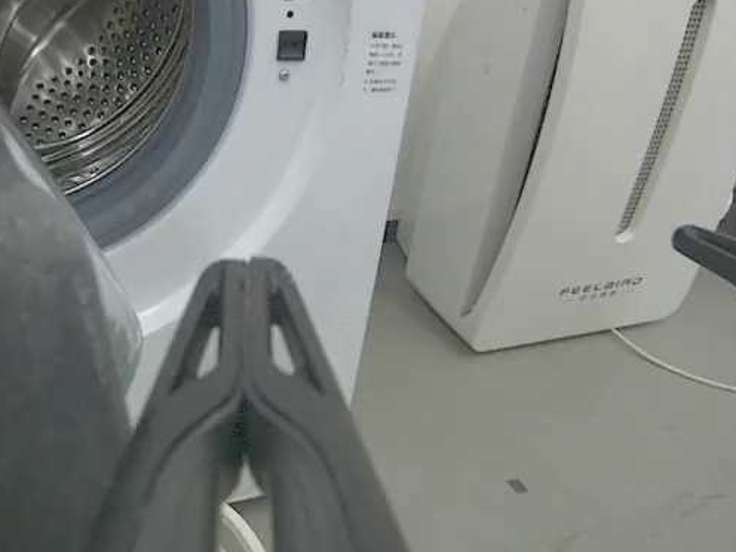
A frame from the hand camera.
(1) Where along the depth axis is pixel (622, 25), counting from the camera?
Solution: Around 82.7 cm.
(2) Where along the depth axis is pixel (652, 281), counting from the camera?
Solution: Around 112.0 cm.
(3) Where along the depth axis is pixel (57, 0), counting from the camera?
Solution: Around 75.4 cm.
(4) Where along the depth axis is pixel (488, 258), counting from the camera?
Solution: Around 101.1 cm.
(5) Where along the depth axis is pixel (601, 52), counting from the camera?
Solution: Around 83.5 cm.
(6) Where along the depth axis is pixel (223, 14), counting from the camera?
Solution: Around 48.1 cm.
